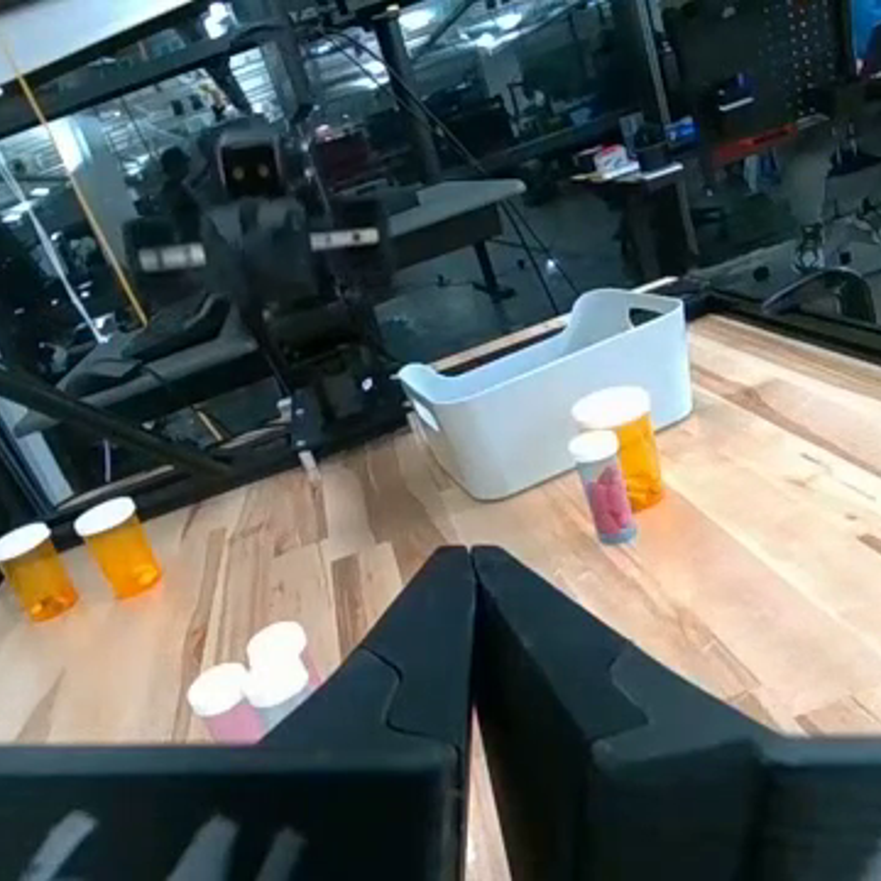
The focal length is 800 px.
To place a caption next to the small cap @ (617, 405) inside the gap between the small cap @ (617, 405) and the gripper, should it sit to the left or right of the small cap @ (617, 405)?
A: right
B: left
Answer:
B
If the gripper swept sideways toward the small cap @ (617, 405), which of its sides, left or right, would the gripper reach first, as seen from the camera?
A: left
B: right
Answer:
A
